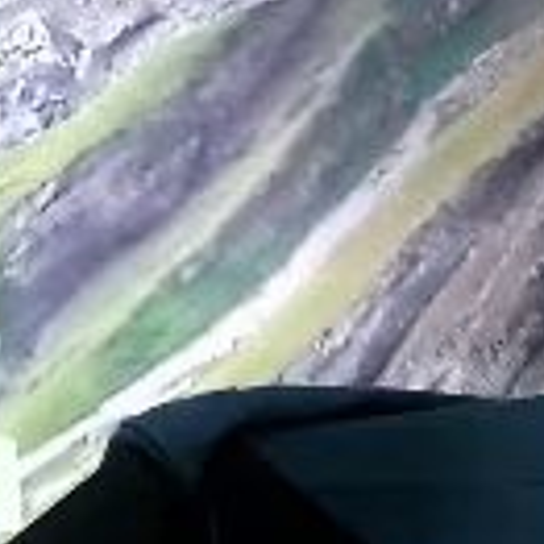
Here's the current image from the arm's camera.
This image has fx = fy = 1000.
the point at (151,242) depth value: 13.1 in
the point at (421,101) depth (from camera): 14.1 in
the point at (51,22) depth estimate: 12.5 in
